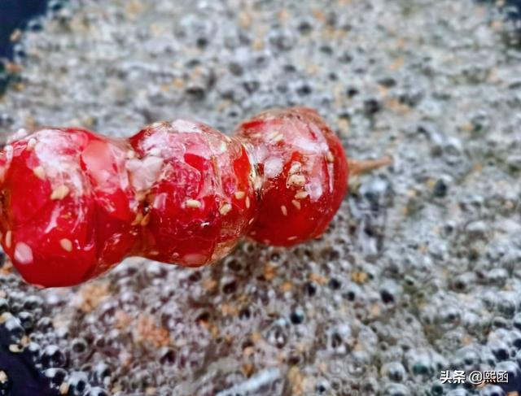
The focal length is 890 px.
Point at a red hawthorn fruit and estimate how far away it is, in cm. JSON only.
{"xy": [295, 174], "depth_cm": 15.7}
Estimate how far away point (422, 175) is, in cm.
19.9
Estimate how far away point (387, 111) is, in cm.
20.9
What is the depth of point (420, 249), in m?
0.189
